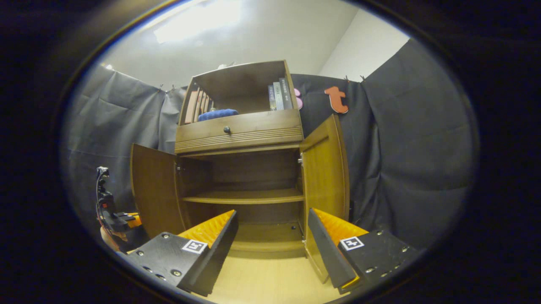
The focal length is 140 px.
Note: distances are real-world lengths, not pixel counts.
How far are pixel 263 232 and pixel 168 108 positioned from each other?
1.211 meters

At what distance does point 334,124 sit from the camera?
211mm

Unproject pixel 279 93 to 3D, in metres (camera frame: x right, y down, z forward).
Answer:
(0.042, -0.357, 0.631)

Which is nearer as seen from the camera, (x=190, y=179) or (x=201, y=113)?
(x=190, y=179)

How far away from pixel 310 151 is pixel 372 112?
0.971 metres

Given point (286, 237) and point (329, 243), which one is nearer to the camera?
point (329, 243)

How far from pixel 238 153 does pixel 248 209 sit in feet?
1.683

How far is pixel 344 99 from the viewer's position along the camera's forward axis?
92.1 cm

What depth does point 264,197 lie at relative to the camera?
547mm

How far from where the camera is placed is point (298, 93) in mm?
929

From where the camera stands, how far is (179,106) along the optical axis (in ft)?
2.734

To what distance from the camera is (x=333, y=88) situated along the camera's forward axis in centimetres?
92.5

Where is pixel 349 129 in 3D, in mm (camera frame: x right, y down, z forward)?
(585, -216, 877)

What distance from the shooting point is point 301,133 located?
0.492m

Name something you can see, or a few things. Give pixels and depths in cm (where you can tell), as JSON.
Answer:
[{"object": "bare shelf", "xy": [245, 196]}, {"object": "wooden shoe cabinet", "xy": [239, 131], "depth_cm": 49.0}]

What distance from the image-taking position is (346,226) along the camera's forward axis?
0.307 ft

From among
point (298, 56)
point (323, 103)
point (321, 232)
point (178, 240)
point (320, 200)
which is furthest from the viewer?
point (298, 56)

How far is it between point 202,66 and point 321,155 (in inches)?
92.43
